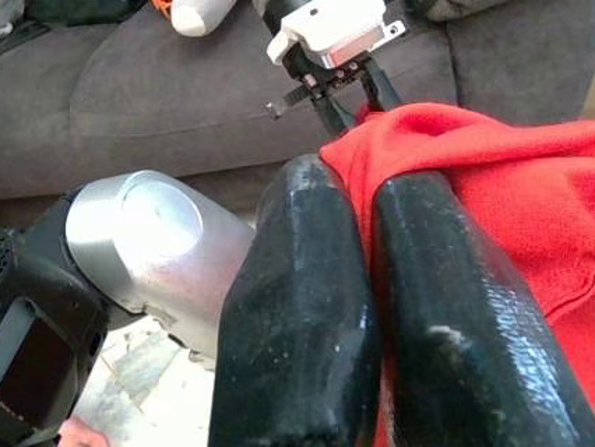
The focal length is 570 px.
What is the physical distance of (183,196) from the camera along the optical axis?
12.60 inches

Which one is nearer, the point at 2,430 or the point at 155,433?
the point at 2,430

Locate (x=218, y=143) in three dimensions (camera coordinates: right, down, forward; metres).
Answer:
(-0.133, -0.136, 0.940)

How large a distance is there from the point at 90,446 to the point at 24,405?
745 millimetres

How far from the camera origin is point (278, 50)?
35.1 centimetres

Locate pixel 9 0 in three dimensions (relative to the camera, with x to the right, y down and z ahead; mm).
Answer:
(-615, -475, 1166)

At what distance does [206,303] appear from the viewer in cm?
31.8

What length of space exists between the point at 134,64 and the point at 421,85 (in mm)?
480

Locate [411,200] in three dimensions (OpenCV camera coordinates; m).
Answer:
(0.014, -0.003, 0.071)

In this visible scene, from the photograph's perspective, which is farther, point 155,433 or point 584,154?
point 155,433

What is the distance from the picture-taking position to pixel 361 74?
0.356 metres

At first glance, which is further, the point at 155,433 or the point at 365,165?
the point at 155,433

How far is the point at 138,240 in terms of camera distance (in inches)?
11.50

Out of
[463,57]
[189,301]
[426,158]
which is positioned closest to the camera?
[426,158]

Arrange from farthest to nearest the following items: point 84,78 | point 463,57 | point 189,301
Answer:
point 84,78, point 463,57, point 189,301

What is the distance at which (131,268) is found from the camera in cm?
29.1

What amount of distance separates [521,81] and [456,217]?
2.831ft

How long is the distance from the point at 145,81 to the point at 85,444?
0.582 metres

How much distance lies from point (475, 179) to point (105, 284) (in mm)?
248

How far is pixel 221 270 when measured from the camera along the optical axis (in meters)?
0.319

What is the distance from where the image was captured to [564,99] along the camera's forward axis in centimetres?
85.3

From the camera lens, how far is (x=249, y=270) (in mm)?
66

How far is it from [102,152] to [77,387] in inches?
31.27
